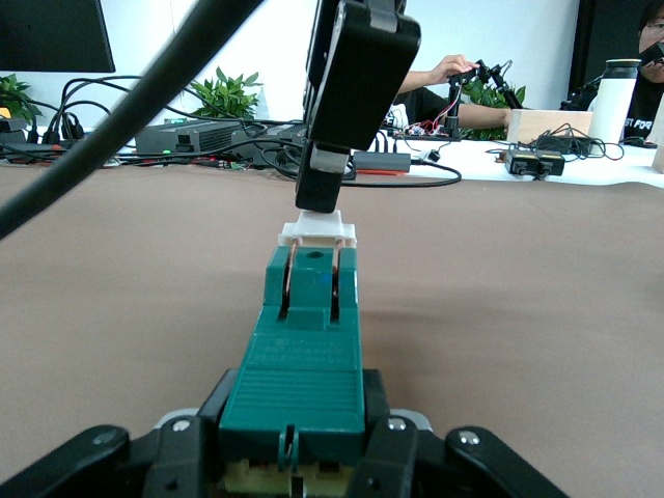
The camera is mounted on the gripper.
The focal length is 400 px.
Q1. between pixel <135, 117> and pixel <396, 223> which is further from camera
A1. Pixel <396, 223>

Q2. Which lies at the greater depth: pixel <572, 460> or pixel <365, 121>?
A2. Pixel <365, 121>

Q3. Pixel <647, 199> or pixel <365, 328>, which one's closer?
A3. Pixel <365, 328>

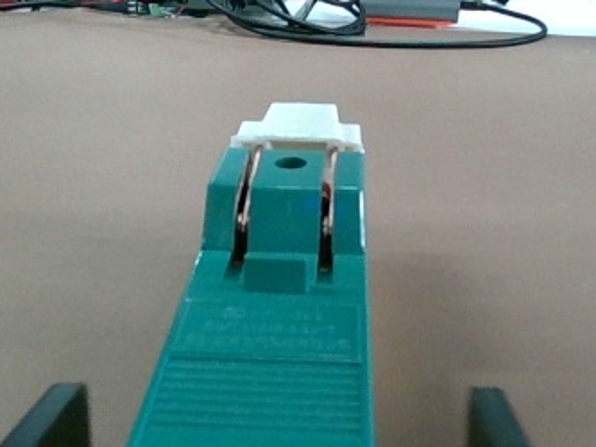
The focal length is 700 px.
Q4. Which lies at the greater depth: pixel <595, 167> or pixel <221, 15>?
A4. Pixel <221, 15>

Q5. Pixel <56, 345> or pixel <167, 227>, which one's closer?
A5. Pixel <56, 345>

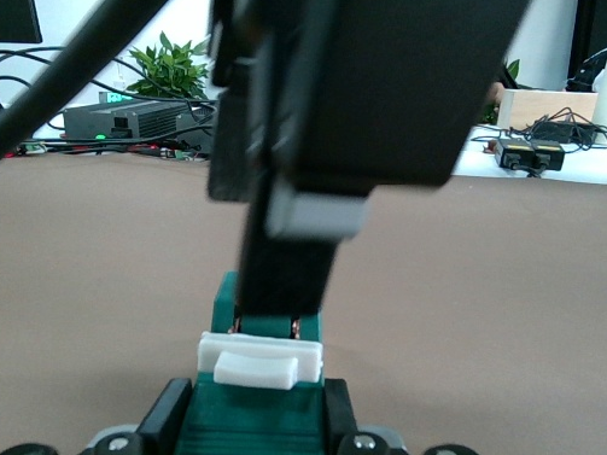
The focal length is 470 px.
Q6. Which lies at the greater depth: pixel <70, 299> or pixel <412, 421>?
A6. Pixel <70, 299>

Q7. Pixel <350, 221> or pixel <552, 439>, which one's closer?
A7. Pixel <350, 221>

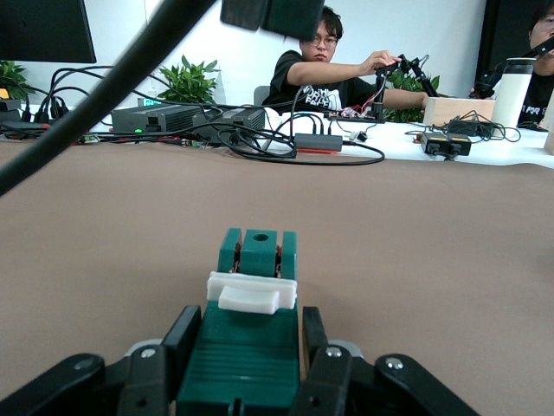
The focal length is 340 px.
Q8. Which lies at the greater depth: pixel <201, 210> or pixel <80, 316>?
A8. Pixel <201, 210>

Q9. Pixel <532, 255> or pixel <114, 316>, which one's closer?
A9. Pixel <114, 316>

